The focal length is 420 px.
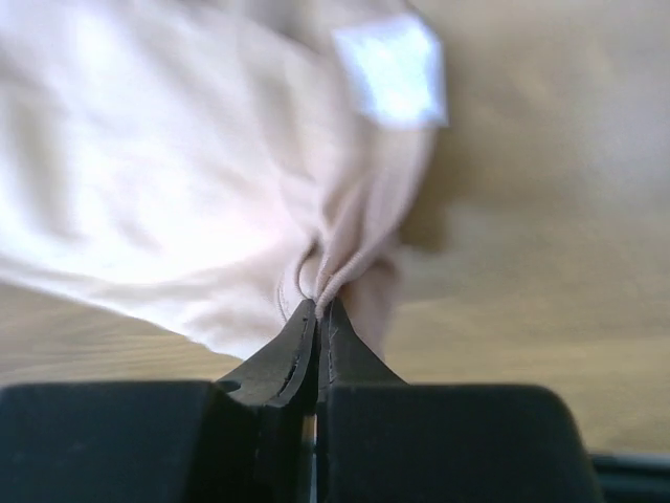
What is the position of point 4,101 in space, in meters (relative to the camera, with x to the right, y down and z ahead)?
(-0.208, -0.096, 0.257)

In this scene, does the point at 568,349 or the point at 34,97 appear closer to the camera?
the point at 568,349

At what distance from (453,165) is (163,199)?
0.564ft

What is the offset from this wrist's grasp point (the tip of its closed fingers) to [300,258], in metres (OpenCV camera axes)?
(-0.014, -0.017, 0.074)

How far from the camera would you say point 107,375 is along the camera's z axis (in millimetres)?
396

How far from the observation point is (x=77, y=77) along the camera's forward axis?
0.234m

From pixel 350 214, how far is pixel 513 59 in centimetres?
9.0

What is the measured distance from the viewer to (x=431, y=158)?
0.185 meters

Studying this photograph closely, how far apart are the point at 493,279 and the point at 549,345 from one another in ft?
0.145

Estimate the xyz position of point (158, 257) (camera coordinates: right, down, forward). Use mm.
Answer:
(-120, 2, 278)

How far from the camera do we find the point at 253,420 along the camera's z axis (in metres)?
0.044

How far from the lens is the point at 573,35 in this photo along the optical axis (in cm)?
14.6

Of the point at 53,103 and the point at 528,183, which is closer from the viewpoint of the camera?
the point at 528,183

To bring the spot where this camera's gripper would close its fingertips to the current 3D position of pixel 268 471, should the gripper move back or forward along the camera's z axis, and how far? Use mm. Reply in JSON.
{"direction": "back", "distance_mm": 93}

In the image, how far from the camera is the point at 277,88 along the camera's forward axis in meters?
0.194

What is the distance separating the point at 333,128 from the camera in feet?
0.623

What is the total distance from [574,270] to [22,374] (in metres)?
0.572

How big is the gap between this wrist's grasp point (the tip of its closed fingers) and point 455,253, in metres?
0.084

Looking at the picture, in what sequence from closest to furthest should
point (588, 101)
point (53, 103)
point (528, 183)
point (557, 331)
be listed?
1. point (588, 101)
2. point (528, 183)
3. point (557, 331)
4. point (53, 103)

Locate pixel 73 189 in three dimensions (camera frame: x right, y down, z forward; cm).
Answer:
(-17.8, -4.4, 27.7)

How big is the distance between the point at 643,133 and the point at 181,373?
0.342 m

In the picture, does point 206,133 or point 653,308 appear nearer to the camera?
point 653,308

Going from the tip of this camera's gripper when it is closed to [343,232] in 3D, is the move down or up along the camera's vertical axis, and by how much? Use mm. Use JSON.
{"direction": "up", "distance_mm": 29}

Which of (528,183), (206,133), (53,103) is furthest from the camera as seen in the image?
(53,103)

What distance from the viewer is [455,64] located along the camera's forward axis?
165mm

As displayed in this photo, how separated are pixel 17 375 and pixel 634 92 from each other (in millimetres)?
625

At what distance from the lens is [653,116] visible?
147 mm
